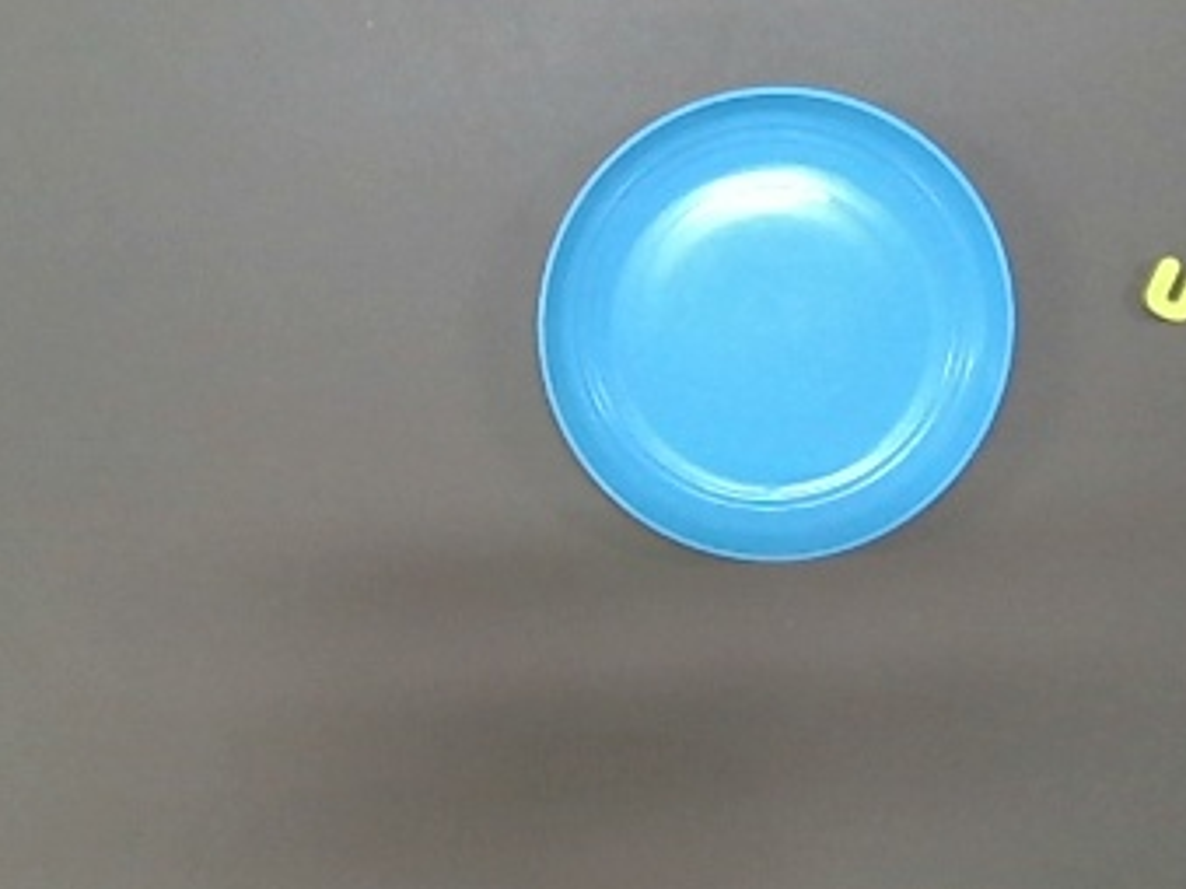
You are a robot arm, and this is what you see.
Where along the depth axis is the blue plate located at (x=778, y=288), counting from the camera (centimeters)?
approx. 57.7 cm
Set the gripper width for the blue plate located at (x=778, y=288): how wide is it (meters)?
approx. 0.195 m
